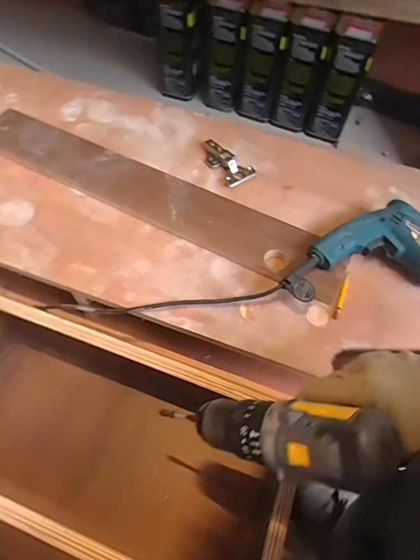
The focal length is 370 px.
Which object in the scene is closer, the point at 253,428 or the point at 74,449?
the point at 253,428

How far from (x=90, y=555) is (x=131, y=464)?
5.50 inches

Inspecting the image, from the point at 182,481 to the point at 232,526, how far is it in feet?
0.29

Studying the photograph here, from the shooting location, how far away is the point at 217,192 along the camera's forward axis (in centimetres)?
65.7

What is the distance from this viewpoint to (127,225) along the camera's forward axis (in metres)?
0.63

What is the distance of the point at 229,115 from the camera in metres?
1.01

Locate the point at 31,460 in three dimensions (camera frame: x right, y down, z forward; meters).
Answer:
(-0.251, 0.255, 0.528)

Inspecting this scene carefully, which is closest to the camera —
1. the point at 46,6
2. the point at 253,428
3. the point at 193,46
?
the point at 253,428

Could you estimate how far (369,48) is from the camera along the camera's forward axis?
701 millimetres

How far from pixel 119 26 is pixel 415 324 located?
3.619 feet

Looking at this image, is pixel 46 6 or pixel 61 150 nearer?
pixel 61 150

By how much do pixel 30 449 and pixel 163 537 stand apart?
0.734 feet

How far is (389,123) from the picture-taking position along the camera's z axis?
35.98 inches

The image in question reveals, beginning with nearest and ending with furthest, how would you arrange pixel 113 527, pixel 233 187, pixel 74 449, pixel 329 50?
pixel 113 527
pixel 74 449
pixel 233 187
pixel 329 50

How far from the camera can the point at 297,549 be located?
51.1cm

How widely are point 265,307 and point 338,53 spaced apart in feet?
1.87

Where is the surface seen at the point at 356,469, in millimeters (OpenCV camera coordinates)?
(90, 116, 230)

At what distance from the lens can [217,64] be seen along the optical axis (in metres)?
0.91

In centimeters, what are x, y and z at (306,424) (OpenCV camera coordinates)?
(6.7, 10.0, 26.0)

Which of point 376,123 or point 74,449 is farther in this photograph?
point 376,123

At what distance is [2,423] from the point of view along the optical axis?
57.1cm

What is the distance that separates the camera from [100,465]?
1.704 feet

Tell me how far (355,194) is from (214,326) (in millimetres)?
363
